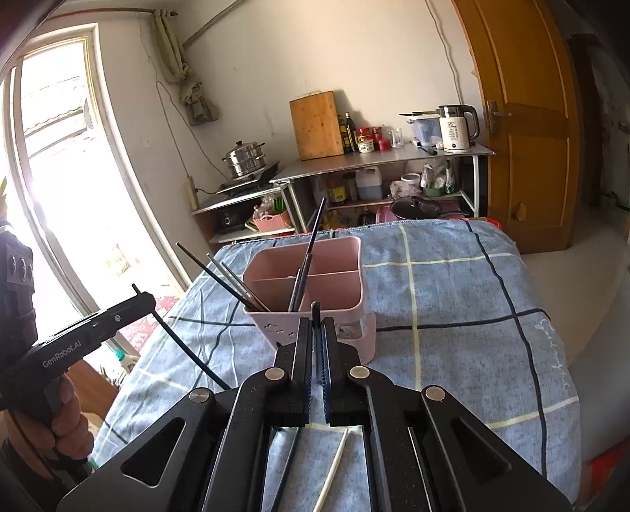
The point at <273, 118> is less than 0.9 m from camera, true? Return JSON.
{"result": false}
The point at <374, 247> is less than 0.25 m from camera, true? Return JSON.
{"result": false}
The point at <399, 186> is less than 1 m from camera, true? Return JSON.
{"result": false}
